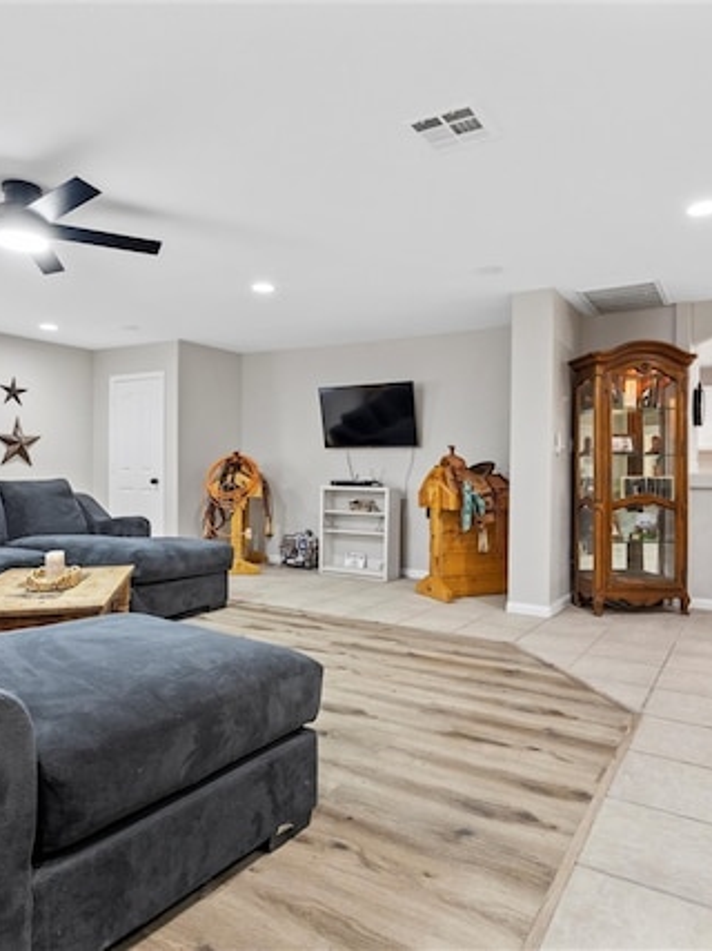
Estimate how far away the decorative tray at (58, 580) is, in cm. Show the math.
Edge pixels: (24, 582), (85, 577)
True size ≈ 31.0 cm
Size in the image = √((85 − 24)² + (582 − 577)²) = 61 px
Focal length ≈ 630 px
Depth = focal length × true size / size in the image = 630 × 31.0 / 61 = 320.2 cm
